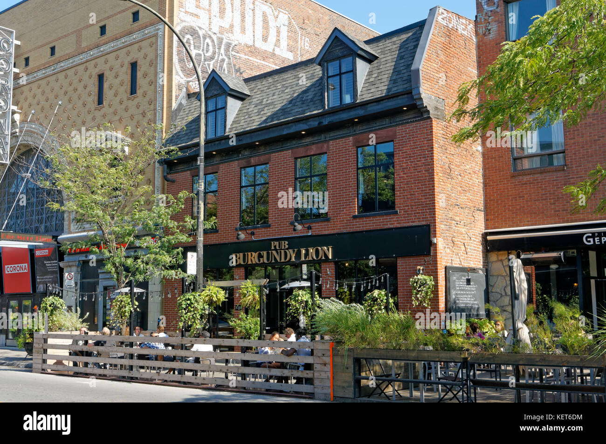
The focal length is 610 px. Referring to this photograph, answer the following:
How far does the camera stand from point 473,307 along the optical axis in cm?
1773

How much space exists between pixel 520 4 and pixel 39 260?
75.3 ft

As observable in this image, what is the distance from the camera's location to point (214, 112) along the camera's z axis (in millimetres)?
22984

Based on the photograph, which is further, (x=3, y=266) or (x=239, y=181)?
(x=3, y=266)

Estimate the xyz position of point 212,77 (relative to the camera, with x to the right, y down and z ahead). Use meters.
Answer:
(-3.40, -5.47, 23.16)

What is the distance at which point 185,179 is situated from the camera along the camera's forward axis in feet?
76.6

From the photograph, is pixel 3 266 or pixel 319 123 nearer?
pixel 319 123

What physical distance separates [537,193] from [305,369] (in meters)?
10.1

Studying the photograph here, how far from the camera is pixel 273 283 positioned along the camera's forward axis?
19938 mm

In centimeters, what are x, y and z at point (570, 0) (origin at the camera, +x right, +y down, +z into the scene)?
(421, -348, 966)

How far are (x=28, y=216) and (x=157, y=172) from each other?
10464 mm

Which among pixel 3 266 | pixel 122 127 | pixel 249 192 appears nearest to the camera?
pixel 249 192

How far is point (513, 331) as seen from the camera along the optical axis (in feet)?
34.0

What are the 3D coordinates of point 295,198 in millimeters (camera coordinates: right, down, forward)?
(-238, -784, 20234)

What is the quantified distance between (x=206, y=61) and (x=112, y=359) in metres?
14.7

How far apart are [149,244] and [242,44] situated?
1129cm

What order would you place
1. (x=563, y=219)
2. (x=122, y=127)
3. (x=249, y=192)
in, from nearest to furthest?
(x=563, y=219), (x=249, y=192), (x=122, y=127)

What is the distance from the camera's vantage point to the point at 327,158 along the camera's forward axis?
19547mm

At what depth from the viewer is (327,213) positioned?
63.4ft

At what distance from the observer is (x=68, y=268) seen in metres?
27.4

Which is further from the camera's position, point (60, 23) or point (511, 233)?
point (60, 23)

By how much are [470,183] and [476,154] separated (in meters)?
1.16

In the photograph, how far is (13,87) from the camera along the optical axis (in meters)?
32.0
